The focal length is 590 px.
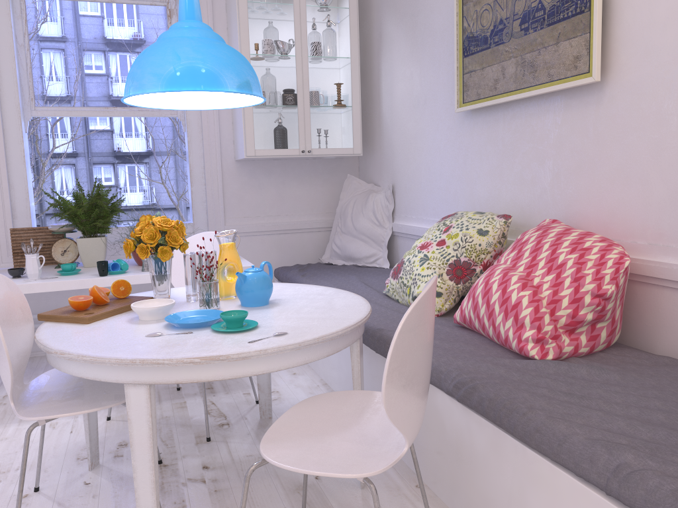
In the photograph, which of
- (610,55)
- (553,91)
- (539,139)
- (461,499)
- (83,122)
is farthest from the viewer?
(83,122)

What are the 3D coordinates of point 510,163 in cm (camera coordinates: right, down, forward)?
(79, -42, 269)

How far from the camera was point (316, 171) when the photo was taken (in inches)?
172

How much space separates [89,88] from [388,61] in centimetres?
201

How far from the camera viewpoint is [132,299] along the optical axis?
2.23m

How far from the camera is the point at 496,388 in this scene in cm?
165

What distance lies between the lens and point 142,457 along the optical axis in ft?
5.32

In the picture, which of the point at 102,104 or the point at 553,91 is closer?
the point at 553,91

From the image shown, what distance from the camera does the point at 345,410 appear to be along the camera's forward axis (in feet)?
5.42

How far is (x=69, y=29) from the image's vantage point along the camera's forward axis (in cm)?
387

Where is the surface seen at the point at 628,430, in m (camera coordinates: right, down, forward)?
(0.67, 0.41, 1.36)

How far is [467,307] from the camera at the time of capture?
2205mm

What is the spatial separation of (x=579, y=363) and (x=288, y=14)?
292cm

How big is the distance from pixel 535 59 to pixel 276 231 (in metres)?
2.39

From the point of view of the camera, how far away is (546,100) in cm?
243

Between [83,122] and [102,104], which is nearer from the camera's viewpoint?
[102,104]

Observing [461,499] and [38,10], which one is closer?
[461,499]

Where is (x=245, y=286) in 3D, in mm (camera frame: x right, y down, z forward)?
(-338, 118, 2116)

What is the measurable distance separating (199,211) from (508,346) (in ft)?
9.08

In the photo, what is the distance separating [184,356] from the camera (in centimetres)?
156

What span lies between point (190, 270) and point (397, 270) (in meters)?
1.01

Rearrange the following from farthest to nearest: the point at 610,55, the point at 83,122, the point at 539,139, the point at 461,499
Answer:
1. the point at 83,122
2. the point at 539,139
3. the point at 610,55
4. the point at 461,499

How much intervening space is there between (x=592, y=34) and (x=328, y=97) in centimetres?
211
